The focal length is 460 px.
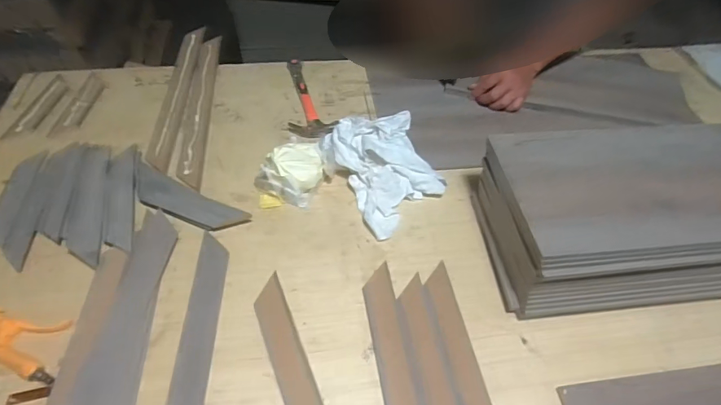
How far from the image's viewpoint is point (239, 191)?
839 millimetres

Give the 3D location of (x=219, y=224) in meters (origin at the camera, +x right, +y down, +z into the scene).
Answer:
(-0.234, 0.037, 0.777)

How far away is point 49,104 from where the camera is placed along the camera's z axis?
3.208 ft

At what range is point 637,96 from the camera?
102.6cm

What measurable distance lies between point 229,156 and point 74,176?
0.863ft

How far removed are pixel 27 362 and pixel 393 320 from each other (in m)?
0.484

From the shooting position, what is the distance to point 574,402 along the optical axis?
59.7 centimetres

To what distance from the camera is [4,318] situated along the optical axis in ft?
2.137

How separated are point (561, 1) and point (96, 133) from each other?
0.986m

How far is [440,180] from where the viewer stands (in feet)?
2.805

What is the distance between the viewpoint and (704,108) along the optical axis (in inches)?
44.80

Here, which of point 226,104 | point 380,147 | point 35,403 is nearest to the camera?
point 35,403

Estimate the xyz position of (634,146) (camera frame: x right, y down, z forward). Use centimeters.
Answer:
(41.0, -8.4, 68.0)

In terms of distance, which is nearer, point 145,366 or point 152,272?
point 145,366

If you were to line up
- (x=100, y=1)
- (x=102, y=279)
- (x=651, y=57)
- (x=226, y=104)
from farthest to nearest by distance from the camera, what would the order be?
(x=100, y=1), (x=651, y=57), (x=226, y=104), (x=102, y=279)

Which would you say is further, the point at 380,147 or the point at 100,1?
the point at 100,1

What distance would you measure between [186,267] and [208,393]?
0.662 feet

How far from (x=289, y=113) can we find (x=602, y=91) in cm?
72.2

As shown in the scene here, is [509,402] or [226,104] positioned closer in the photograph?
[509,402]

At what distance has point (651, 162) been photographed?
67.8 cm

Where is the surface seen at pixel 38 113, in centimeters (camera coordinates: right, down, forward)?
(-65.2, -18.0, 96.0)

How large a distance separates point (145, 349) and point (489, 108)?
820 millimetres

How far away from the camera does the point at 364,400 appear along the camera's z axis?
60.5cm
